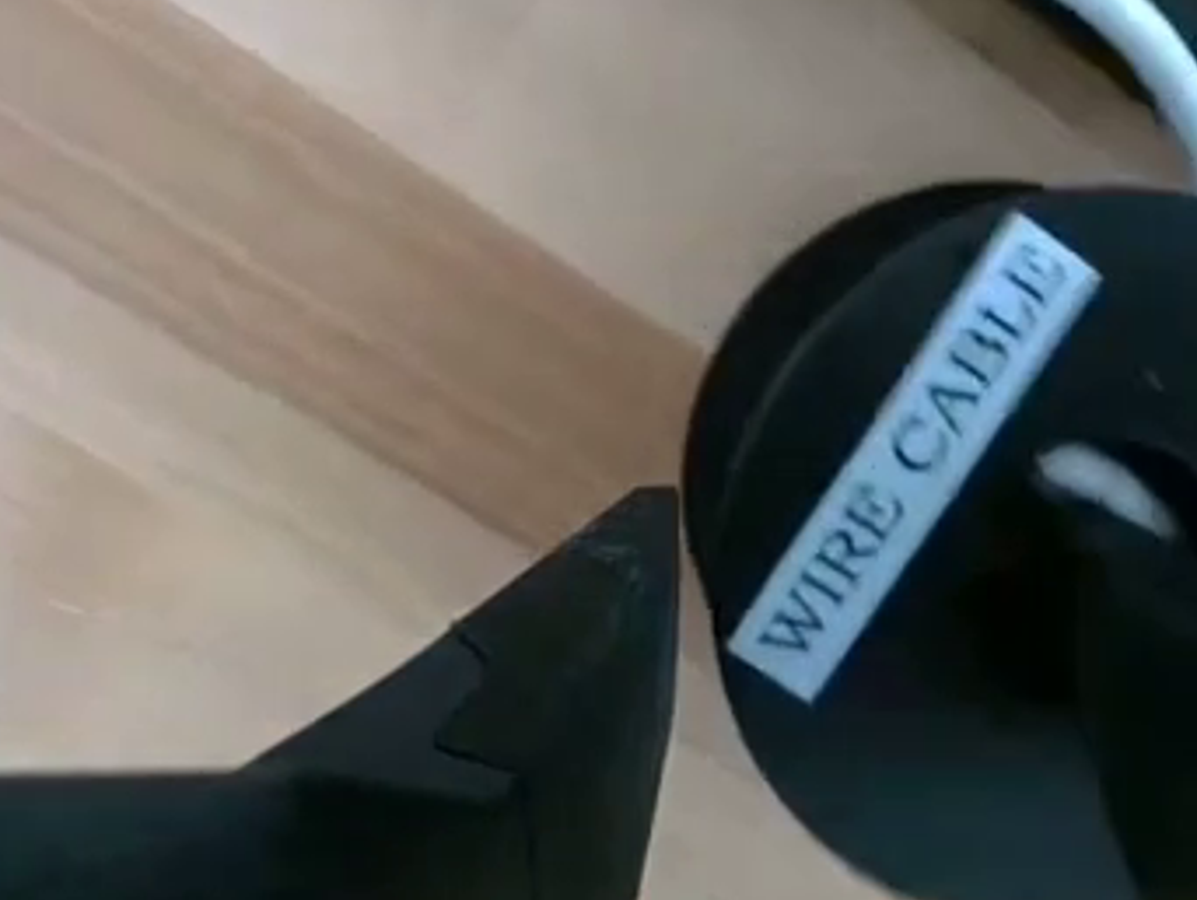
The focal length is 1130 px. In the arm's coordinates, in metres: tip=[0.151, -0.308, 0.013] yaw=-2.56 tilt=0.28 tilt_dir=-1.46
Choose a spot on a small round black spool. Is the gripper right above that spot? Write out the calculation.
Small round black spool: at (1065, 537)
Where the gripper would land: (877, 541)
Gap right in the image: about 0.015 m
Gap up in the image: about 0.003 m
Image right, in the arm's axes = (cos(yaw), sin(yaw)) = (cos(-2.56), sin(-2.56)) = (-0.836, -0.549)
Image up, in the arm's axes = (-sin(yaw), cos(yaw)) = (0.549, -0.836)
Move = gap right * image right + gap up * image up = 0.015 * (-0.836, -0.549) + 0.003 * (0.549, -0.836) = (-0.011, -0.011) m
New position = tip + move = (0.151, -0.308) + (-0.011, -0.011) = (0.140, -0.319) m
Distance to move = sqrt((-0.011)^2 + (-0.011)^2) = 0.016 m
Lined up (within 0.02 m)? 0.016 < 0.02, so yes
